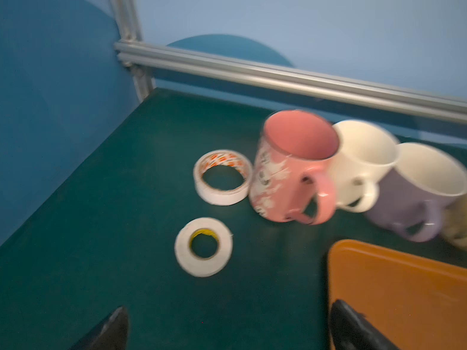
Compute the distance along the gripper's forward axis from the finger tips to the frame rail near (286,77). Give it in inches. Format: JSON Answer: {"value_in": 15.0}
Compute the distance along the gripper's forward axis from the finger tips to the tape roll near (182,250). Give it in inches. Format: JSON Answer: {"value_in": 5.2}
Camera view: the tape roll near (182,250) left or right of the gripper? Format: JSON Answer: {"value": "left"}
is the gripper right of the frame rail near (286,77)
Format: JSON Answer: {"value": false}
